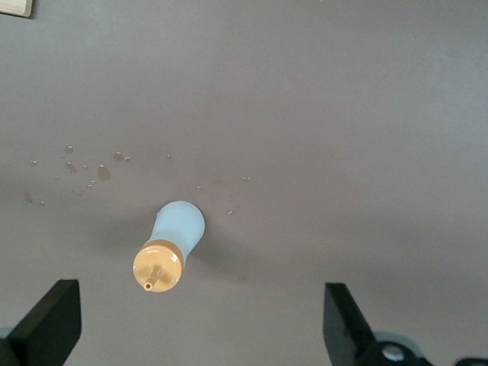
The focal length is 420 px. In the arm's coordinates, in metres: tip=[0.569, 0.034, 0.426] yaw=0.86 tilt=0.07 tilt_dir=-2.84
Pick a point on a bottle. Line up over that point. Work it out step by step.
Bottle: at (178, 228)
Where the gripper would land: (239, 157)
Error right in the image: about -0.074 m
Error up in the image: about -0.078 m
Image right, in the arm's axes = (cos(yaw), sin(yaw)) = (cos(0.86), sin(0.86)) = (0.652, 0.758)
Image up, in the arm's axes = (-sin(yaw), cos(yaw)) = (-0.758, 0.652)
Move = error right * image right + error up * image up = -0.074 * (0.652, 0.758) + (-0.078) * (-0.758, 0.652) = (0.011, -0.107) m
Goal = tip + move = (0.569, 0.034) + (0.011, -0.107) = (0.580, -0.073) m
Length of the move = sqrt(0.011^2 + (-0.107)^2) = 0.108 m
Lined up already (within 0.02 m)? 0.108 >= 0.02, so no
